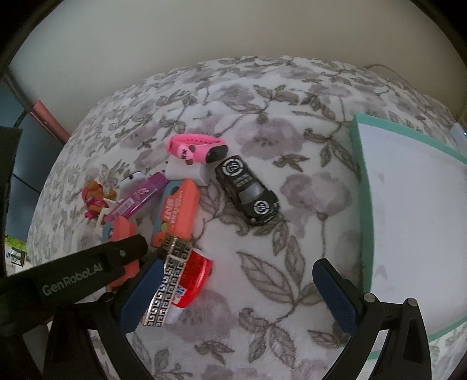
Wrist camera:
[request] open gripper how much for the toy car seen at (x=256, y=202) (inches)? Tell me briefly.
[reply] About 1.2 in, judging by the image.
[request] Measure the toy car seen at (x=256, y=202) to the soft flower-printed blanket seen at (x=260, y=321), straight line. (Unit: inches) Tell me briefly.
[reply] It's about 3.9 in.
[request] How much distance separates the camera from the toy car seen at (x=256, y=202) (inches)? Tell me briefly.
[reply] About 5.8 in from the camera.
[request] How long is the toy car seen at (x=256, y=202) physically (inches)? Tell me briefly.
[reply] It comes to about 2.6 in.
